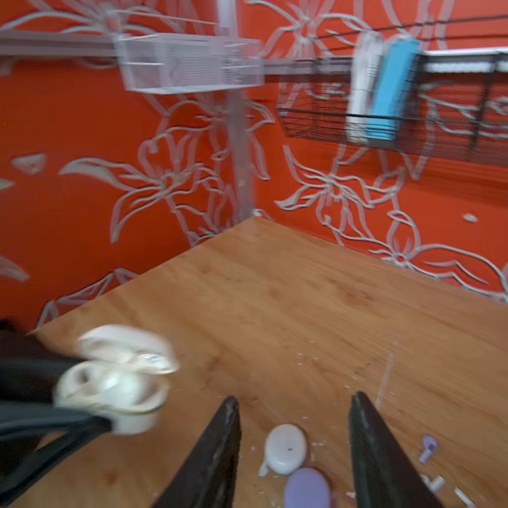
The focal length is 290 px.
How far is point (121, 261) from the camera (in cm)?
67.4
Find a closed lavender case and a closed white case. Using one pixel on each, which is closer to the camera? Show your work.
Closed lavender case: pixel (307, 488), depth ≈ 29.7 cm
Closed white case: pixel (285, 449), depth ≈ 32.7 cm
Compare the depths: 29.7 < 32.7
Closer: closed lavender case
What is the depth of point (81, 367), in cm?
15.0
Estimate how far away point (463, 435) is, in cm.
35.6
